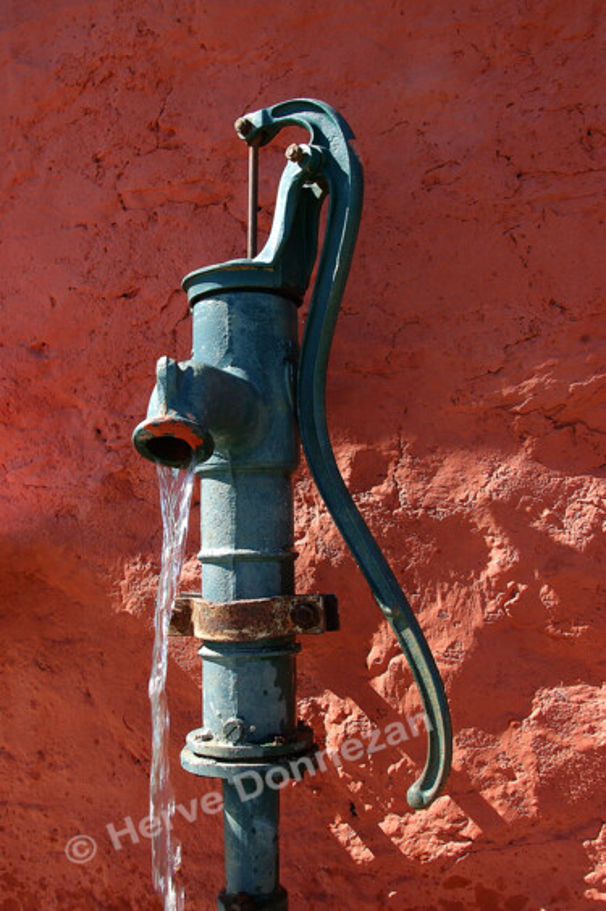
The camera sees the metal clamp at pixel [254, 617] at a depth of 133.0 centimeters.
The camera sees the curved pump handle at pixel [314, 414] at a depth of 137.1 centimeters.
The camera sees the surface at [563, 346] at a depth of 158.5 centimeters.
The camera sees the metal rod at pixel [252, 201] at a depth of 146.4 centimeters.
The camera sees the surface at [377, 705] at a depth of 159.9 centimeters.
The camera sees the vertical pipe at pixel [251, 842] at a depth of 133.5 centimeters.
